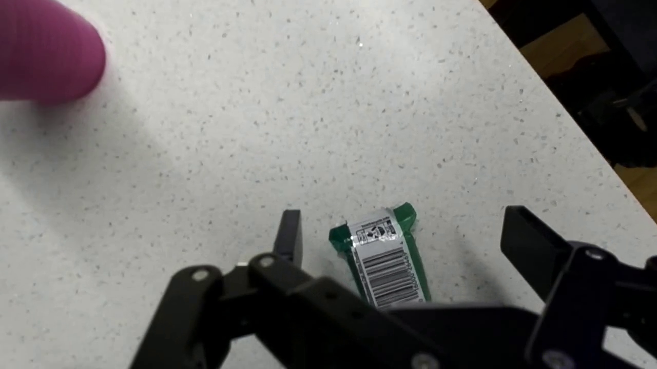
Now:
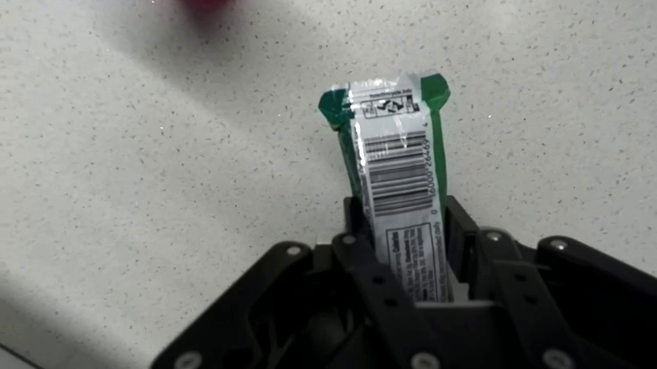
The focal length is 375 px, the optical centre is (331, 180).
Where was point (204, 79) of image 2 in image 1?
[31, 170]
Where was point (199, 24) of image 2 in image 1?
[41, 114]
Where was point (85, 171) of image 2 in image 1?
out of view
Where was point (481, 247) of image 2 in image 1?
on the gripper
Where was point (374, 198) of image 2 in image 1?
moved
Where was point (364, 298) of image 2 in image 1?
on the gripper
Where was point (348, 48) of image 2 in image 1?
[188, 185]
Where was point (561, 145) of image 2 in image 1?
hidden
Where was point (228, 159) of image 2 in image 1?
[33, 259]
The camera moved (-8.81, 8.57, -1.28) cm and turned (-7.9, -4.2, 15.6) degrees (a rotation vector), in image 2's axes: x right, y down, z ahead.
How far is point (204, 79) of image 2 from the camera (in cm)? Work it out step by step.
Same point in image 1: (31, 170)
Lens distortion: small
Without the rotation = (31, 170) rotated by (7.9, 4.2, -15.6) degrees = (75, 194)
Parallax in x = 75 − 204 = -129 px
Pixels from centre = 75 − 331 = -256 px
Depth = (focal length × move right − pixels from centre × move ahead) / parallax = (375 × (-8.81) − (-256) × (-1.28)) / (-129) = (-3303.75 − 327.68) / (-129) = -3631.43 / (-129) = 28.2 cm
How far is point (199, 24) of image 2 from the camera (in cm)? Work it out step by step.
Same point in image 1: (41, 114)
Lens distortion: small
Without the rotation = (41, 114) rotated by (7.9, 4.2, -15.6) degrees = (64, 140)
Parallax in x = 64 − 199 = -135 px
Pixels from centre = 64 − 331 = -267 px
Depth = (focal length × move right − pixels from centre × move ahead) / parallax = (375 × (-8.81) − (-267) × (-1.28)) / (-135) = (-3303.75 − 341.76) / (-135) = -3645.51 / (-135) = 27.0 cm
